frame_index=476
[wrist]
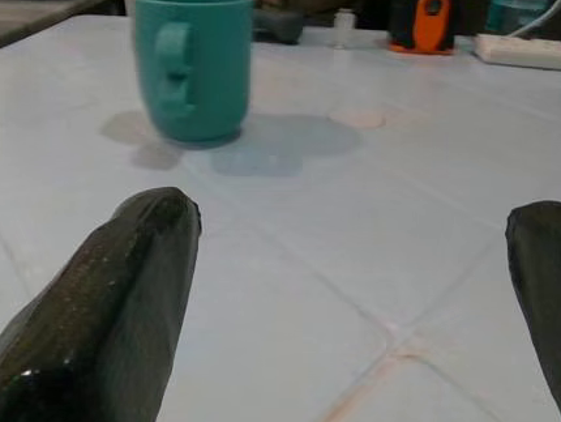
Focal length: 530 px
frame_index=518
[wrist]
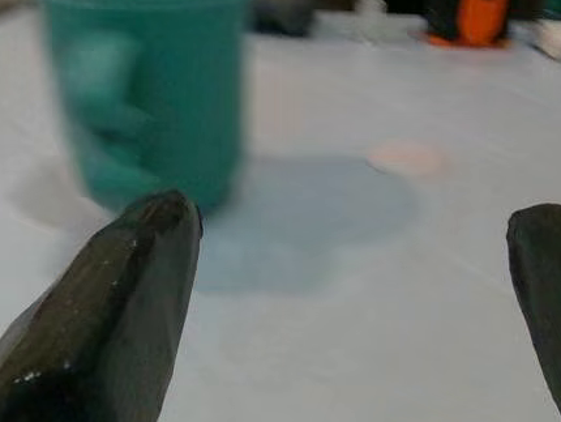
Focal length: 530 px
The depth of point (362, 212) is 24.8 centimeters.
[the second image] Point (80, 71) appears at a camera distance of 16.5 centimeters.
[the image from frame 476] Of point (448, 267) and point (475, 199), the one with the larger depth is point (475, 199).
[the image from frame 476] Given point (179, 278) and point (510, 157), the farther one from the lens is point (510, 157).
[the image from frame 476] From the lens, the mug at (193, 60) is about 32.0 centimeters away.
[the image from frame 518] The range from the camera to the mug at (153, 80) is 18.0 centimeters.
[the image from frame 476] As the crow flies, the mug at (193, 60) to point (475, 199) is 19.4 centimeters.
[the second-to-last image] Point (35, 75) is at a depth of 50.3 centimeters.
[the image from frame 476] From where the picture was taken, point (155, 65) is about 32.8 centimeters away.
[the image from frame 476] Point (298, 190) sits 32.1 centimeters from the camera.
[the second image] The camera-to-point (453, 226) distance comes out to 23.9 centimeters.
